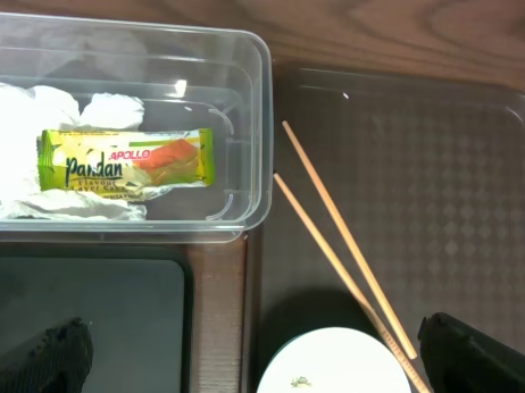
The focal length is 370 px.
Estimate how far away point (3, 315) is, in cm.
29.1
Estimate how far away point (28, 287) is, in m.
0.30
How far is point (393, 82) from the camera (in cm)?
36.4
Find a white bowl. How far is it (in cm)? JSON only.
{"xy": [334, 369], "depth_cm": 30.4}
